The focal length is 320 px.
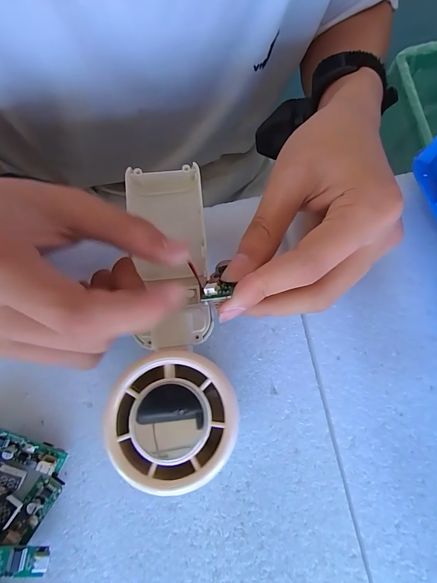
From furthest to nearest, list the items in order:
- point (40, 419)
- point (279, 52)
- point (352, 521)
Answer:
point (279, 52), point (40, 419), point (352, 521)

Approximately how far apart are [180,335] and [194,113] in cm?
19.6

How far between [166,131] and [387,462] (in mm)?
284

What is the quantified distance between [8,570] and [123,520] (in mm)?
55

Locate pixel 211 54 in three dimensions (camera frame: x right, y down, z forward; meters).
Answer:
(-0.004, -0.159, 0.216)

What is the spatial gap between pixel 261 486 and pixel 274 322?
8.8cm

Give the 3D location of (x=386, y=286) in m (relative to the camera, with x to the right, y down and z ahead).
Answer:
(0.107, -0.003, 0.198)

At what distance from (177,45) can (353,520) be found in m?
0.29

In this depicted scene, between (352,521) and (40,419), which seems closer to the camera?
(352,521)

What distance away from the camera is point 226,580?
0.536 feet

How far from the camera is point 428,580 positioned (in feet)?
0.52

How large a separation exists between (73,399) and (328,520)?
0.15m

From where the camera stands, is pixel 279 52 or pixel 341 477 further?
pixel 279 52

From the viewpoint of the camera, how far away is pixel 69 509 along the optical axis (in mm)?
173

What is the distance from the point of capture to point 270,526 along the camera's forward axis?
0.17m

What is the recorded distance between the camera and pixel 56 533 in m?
0.17

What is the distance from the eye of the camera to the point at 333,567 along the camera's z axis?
0.16 metres

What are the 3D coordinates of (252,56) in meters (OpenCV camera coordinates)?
(0.025, -0.169, 0.230)

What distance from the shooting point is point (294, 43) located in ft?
0.80

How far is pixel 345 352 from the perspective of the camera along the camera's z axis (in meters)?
0.19

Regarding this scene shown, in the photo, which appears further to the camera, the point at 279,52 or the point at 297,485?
the point at 279,52

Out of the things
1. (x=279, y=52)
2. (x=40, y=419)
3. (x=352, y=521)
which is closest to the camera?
(x=352, y=521)

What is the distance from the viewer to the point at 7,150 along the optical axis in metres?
0.28
